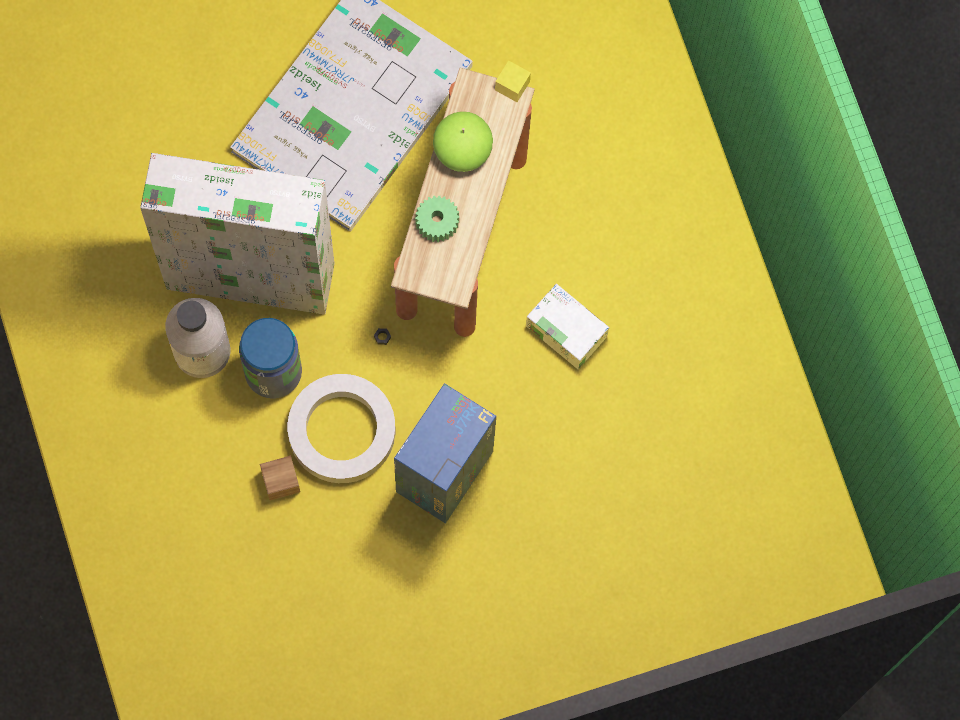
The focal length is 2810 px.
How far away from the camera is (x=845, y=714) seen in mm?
3556

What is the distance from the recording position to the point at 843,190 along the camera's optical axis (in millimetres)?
2948

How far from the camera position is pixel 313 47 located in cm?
311.5

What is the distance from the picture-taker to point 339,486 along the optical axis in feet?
9.863

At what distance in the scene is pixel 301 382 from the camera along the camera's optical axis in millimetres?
3035

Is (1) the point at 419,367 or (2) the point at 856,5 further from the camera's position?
(2) the point at 856,5

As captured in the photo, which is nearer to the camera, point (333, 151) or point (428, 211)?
point (428, 211)

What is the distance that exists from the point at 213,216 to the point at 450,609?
50.6 cm

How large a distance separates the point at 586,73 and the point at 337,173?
30.2 cm

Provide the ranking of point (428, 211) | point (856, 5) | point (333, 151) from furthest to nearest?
point (856, 5)
point (333, 151)
point (428, 211)

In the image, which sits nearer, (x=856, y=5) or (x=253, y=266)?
(x=253, y=266)

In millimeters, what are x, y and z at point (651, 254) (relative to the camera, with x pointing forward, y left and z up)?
(3079, -188, 115)

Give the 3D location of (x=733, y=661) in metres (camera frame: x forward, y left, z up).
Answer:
(2.621, -0.236, -0.281)

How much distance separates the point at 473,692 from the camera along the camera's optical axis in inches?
116.22

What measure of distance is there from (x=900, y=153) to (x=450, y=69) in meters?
0.873

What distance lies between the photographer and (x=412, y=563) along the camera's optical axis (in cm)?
298.6

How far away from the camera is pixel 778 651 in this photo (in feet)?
8.610

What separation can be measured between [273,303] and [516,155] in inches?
12.16

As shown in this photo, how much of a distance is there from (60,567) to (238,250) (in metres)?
0.861

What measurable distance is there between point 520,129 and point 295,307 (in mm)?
322

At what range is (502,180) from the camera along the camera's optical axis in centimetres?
292.3

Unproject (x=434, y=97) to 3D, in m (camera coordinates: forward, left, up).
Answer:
(3.103, 0.050, 0.290)

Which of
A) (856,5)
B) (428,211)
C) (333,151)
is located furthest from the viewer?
(856,5)
